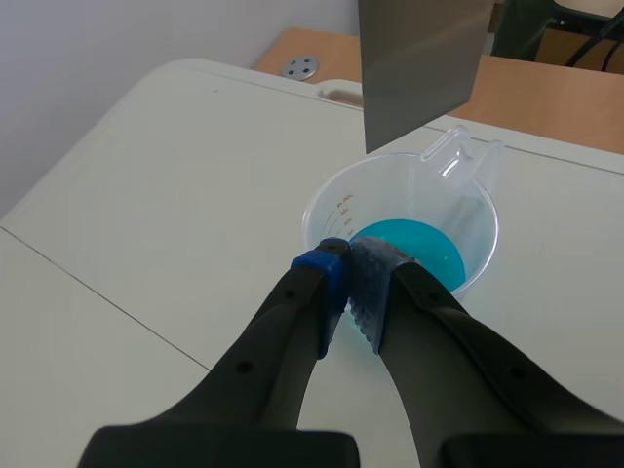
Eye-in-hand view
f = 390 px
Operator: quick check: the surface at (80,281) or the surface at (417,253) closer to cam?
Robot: The surface at (417,253)
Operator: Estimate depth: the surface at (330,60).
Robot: 810 mm
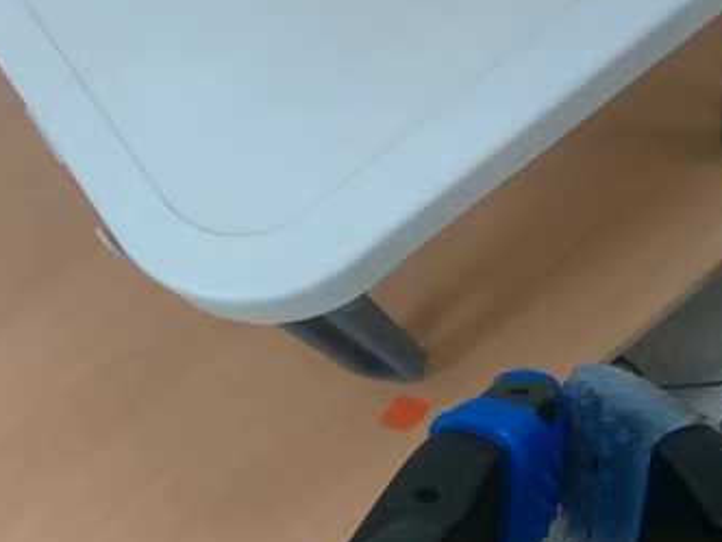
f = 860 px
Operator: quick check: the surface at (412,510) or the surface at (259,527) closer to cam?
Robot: The surface at (412,510)
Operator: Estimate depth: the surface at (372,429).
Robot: 495 mm
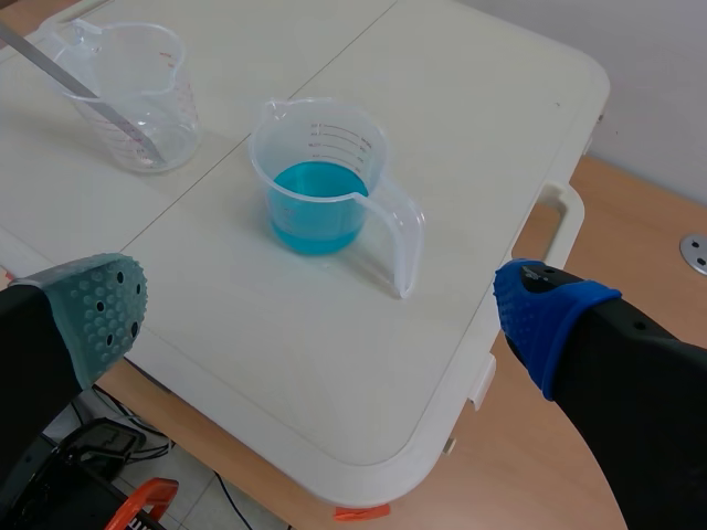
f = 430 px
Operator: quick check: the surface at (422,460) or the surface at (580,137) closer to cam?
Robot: The surface at (422,460)
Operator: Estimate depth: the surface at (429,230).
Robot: 374 mm
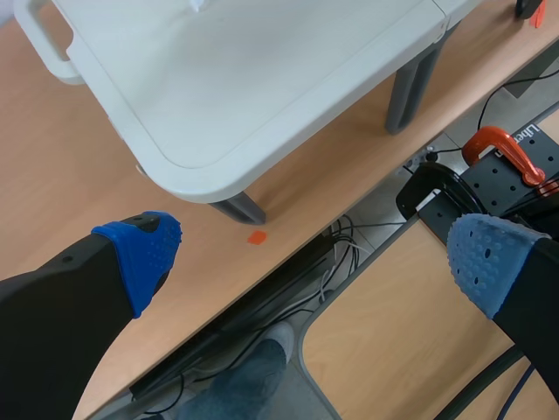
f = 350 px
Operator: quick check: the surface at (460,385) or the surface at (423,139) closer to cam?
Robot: The surface at (460,385)
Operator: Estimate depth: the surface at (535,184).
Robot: 414 mm
